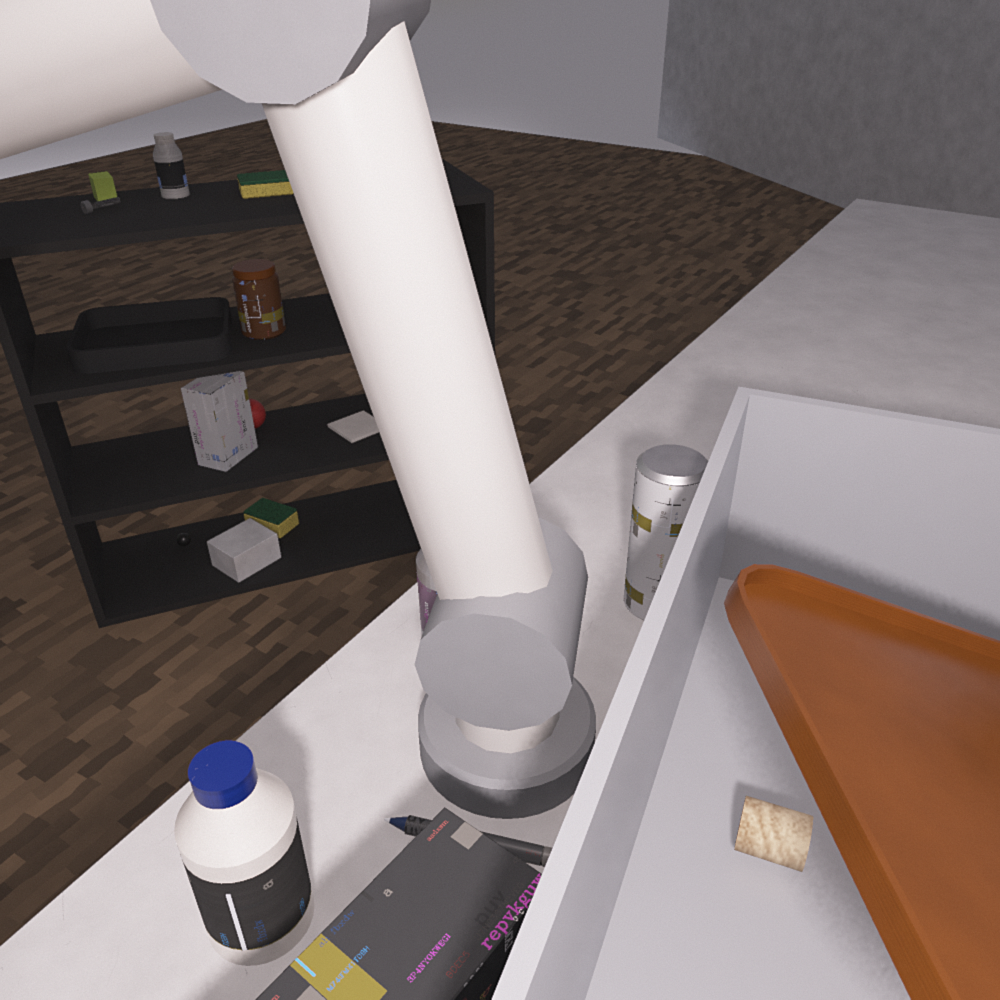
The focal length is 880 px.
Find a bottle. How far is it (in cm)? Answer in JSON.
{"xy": [244, 856], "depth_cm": 41.5}
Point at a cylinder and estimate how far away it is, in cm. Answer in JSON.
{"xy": [774, 833], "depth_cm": 48.9}
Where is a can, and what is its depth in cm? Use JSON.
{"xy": [658, 517], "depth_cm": 62.2}
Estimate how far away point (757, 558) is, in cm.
69.9
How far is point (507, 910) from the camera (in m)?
0.389
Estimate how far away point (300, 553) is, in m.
1.756
